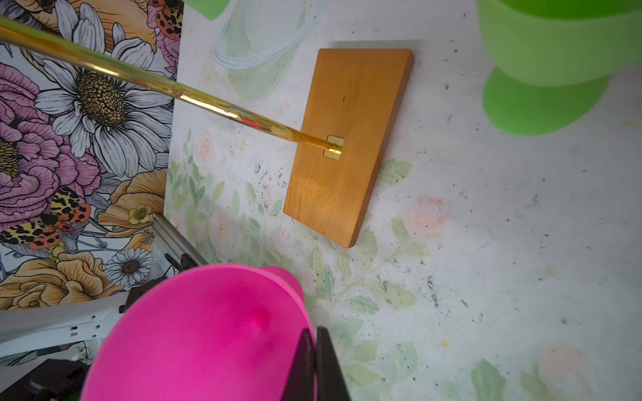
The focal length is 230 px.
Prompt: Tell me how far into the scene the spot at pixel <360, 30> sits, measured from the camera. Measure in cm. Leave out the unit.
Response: 27.6

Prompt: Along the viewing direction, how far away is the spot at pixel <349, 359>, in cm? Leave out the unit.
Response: 31.3

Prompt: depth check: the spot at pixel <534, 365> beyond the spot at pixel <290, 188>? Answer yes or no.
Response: no

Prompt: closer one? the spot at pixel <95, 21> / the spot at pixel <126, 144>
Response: spot at pixel <95, 21>

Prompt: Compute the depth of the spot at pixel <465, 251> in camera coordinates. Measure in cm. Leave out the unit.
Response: 22.5

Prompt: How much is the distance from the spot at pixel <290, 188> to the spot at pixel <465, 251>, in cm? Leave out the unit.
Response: 22.6

